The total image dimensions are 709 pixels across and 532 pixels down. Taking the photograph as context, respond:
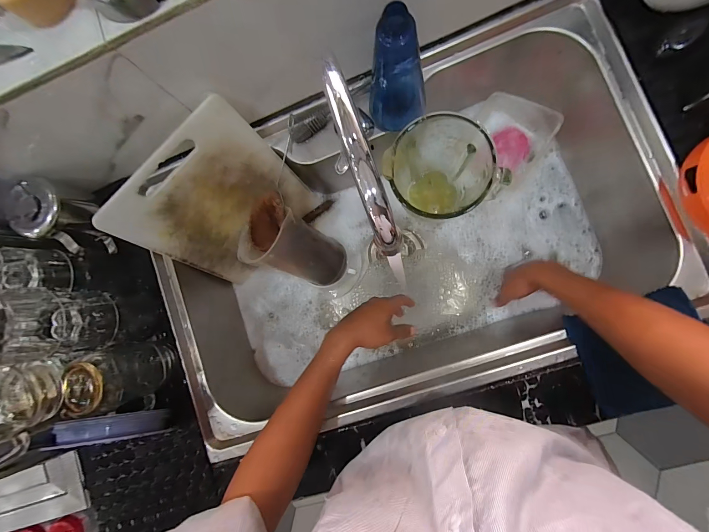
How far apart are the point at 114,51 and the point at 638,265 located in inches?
30.46

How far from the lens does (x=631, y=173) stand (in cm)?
47.5

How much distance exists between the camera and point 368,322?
0.471m

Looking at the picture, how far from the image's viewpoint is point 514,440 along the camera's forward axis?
0.284 m

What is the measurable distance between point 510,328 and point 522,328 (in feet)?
0.067

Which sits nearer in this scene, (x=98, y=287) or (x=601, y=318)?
(x=601, y=318)

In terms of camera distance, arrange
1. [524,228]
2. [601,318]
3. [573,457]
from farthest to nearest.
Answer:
[524,228], [601,318], [573,457]

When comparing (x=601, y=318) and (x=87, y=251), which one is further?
(x=87, y=251)

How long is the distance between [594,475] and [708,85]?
497mm

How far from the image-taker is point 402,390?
1.584 feet

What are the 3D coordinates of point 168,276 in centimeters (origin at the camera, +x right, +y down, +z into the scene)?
(-31.6, 1.8, 54.7)

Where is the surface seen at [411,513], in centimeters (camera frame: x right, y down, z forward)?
(4.9, 20.9, 27.3)

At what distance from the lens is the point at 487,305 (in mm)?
615

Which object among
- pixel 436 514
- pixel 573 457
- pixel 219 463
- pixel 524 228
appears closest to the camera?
pixel 436 514

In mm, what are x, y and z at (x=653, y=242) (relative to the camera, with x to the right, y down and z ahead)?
(441, -35, 476)

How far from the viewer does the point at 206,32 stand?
16.30 inches

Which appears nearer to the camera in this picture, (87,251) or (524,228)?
(87,251)

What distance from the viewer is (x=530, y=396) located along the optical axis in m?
0.438

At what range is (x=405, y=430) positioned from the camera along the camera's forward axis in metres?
0.364

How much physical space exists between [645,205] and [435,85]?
0.366 meters

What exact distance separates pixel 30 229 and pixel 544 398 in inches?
30.28

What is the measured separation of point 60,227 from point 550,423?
74.3 centimetres

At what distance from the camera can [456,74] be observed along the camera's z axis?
0.538 metres
